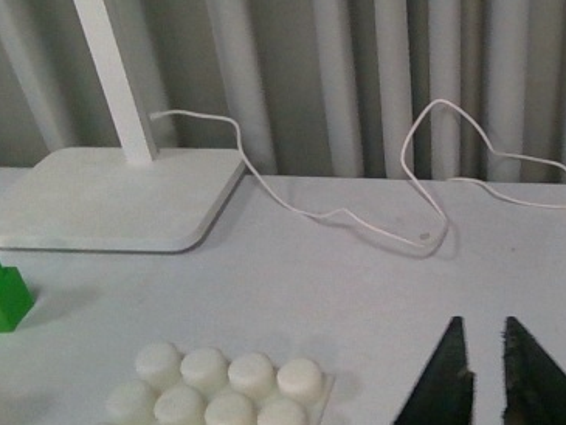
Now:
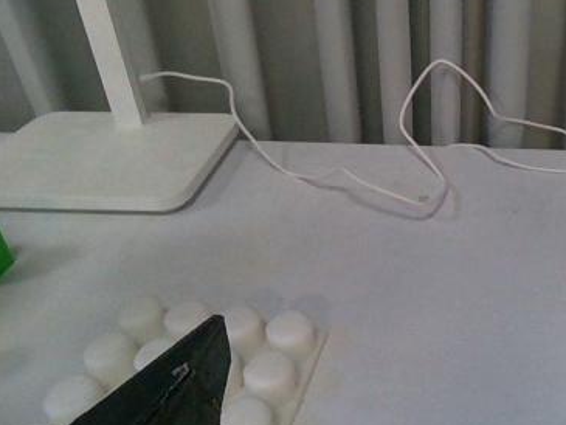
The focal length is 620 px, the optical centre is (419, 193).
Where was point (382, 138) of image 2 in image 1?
[384, 171]
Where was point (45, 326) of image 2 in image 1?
[67, 371]
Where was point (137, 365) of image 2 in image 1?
[157, 414]
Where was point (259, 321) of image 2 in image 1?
[271, 368]
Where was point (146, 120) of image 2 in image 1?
[156, 156]
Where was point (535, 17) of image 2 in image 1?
[531, 57]
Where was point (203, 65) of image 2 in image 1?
[210, 101]
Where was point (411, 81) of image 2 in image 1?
[412, 117]
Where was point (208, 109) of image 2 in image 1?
[215, 144]
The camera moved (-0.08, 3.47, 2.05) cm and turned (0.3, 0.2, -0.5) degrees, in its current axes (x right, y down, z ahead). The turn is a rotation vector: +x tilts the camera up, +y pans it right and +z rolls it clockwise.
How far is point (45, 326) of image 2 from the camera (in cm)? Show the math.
Match in image 1: (67, 371)
Lens distortion: small
Corrected for the turn = (67, 371) rotated by (-0.3, -0.2, 0.5) degrees = (62, 372)
Parallax in y = 372 - 326 = 46 px
Pixels from centre = 372 - 193 = 179 px
Depth = (focal length * move down - pixels from centre * move ahead) / parallax = (620 * 3.47 - 179 * 2.05) / 46 = (2151.4 - 366.95) / 46 = 1784.45 / 46 = 38.8 cm
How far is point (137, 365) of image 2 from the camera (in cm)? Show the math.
Match in image 1: (157, 414)
Lens distortion: small
Corrected for the turn = (157, 414) rotated by (-0.3, -0.2, 0.5) degrees = (152, 416)
Parallax in y = 416 - 365 = 51 px
Pixels from centre = 416 - 193 = 223 px
Depth = (focal length * move down - pixels from centre * move ahead) / parallax = (620 * 3.47 - 223 * 2.05) / 51 = (2151.4 - 457.15) / 51 = 1694.25 / 51 = 33.2 cm
